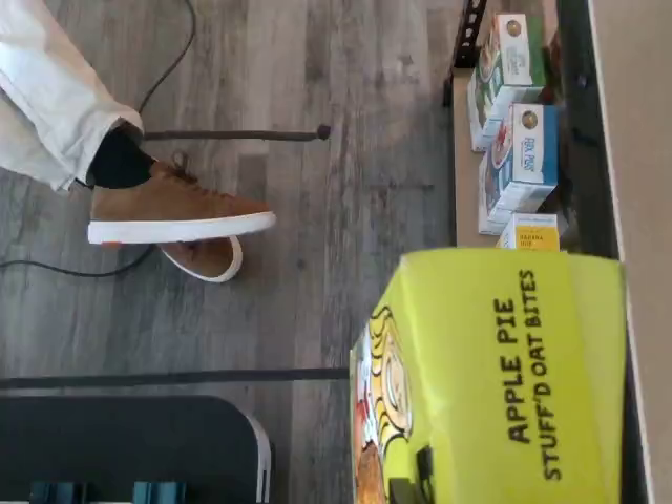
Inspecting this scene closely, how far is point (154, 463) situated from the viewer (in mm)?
712

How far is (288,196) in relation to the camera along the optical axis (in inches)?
47.16

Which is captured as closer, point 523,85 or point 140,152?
point 523,85

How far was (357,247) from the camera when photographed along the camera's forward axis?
1159mm

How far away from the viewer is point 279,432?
1.053m

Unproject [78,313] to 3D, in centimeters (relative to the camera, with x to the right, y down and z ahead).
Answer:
(-47.4, 8.9, 113.3)

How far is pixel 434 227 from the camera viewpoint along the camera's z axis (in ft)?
3.832

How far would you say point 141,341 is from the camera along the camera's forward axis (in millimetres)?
1112

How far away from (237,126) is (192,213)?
336mm

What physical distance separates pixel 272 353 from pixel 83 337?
334 mm

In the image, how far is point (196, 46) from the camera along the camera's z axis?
4.339 ft

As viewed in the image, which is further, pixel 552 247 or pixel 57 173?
pixel 57 173

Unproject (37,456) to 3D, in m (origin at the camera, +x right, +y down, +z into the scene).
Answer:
(-0.348, 0.218, 0.721)

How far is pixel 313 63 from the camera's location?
4.262 feet

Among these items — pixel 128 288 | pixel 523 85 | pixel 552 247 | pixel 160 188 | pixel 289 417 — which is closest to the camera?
pixel 552 247

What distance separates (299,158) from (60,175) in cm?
42.5

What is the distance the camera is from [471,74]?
3.823ft

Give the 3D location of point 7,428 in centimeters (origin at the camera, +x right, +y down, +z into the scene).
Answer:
(-38.7, 19.0, 73.2)

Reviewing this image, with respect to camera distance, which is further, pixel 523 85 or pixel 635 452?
pixel 523 85

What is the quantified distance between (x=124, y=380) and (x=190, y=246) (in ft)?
0.839

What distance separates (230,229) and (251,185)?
0.247m

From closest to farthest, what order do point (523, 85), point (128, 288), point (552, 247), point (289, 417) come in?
point (552, 247) < point (523, 85) < point (289, 417) < point (128, 288)

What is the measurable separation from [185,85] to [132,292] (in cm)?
44.2
